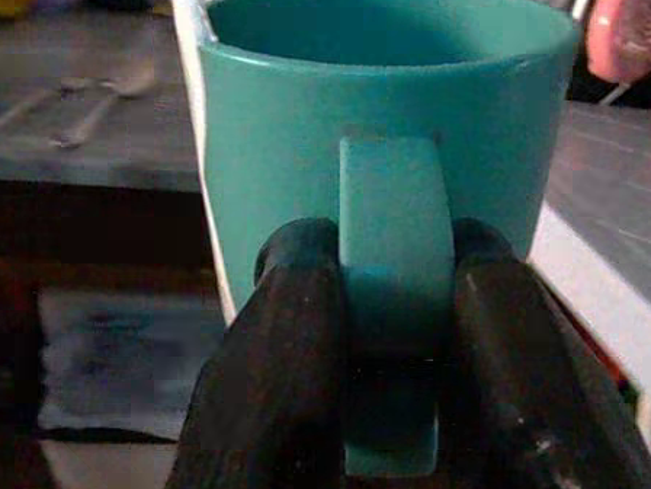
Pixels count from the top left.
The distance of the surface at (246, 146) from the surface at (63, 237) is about fourteen inches.
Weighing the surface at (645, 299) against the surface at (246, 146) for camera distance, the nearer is the surface at (246, 146).
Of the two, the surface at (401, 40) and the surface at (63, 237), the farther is the surface at (63, 237).
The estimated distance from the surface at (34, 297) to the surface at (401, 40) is thirty-nine inches.
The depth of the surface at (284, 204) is four inches.
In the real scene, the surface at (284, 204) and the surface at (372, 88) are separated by one inch, point to point.
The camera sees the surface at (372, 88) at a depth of three inches.
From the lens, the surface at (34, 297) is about thirty-nine inches away.
